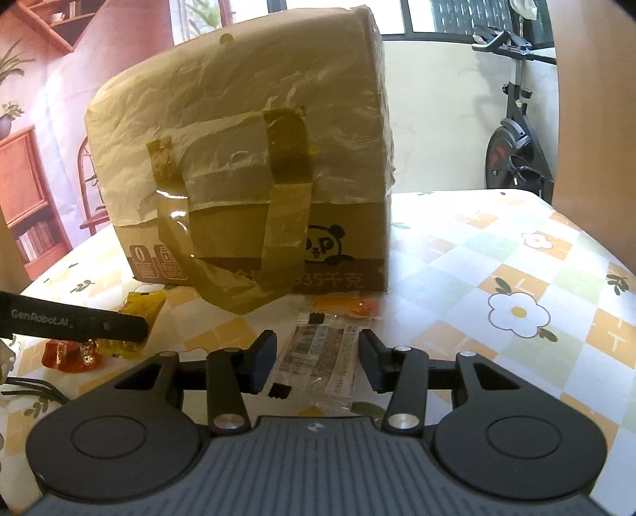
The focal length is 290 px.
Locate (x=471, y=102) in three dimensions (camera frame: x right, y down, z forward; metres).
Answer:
(0.848, -0.869, 1.284)

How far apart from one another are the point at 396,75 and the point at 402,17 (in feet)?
1.41

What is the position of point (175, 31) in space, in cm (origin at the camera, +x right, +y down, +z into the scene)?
(-60.5, -99.5, 88.0)

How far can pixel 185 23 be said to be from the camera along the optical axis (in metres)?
0.90

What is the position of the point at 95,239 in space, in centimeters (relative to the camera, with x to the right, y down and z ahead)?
(-47.1, -4.6, 50.8)

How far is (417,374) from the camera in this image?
0.08 metres

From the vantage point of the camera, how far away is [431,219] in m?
0.36

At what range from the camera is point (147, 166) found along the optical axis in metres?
0.22

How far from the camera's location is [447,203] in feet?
1.32

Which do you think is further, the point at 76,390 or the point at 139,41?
the point at 139,41

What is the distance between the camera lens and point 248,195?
0.21 metres

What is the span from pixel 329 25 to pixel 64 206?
3.605ft

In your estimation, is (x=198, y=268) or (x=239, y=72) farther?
(x=198, y=268)

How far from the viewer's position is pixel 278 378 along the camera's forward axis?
159 mm

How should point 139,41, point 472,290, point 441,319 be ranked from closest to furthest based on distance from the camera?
point 441,319 < point 472,290 < point 139,41

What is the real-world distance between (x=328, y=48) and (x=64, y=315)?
212mm

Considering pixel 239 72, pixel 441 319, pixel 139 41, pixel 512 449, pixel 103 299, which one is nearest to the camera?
pixel 512 449

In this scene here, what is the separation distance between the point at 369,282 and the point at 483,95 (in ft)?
5.33

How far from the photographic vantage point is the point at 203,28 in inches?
38.51

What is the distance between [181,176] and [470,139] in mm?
1639

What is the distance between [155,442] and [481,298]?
24.1 centimetres

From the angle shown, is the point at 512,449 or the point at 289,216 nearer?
the point at 512,449

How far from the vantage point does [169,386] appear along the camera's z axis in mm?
68
